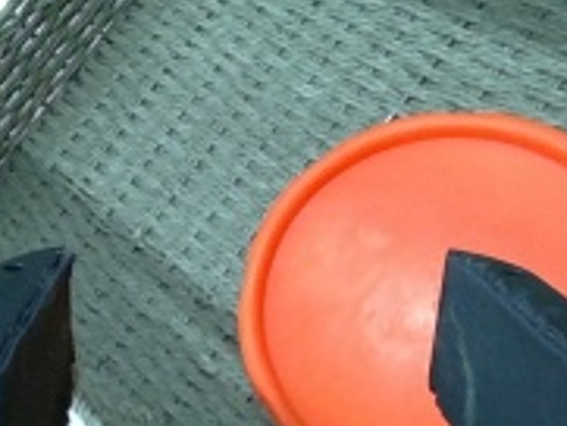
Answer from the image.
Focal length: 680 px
what is distance of the spot at pixel x=374, y=267 to the camera
Roughly is fine.
~11 in

i need the depth for the orange disc at x=396, y=327
Roughly is fine.
~10 in

Which one is more distant from the lens: the spot at pixel x=64, y=123 or the spot at pixel x=534, y=161?
The spot at pixel x=64, y=123

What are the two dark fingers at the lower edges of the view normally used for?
Grasping and holding objects.

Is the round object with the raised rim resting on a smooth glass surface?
No, the surface beneath it is a woven, wicker-like material.

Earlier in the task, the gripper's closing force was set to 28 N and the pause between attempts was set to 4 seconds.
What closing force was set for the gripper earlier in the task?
The gripper's closing force was set to 28 N.

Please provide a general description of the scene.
A round, bright orange object with a raised rim lies on a grey-green woven surface. Two dark gripper fingers enter the view from the lower left and lower right, and the one on the right overlaps the orange object.

Tell me how far into the scene the spot at pixel x=61, y=148 sits, measured from the camera. Roughly is fine.
~15 in

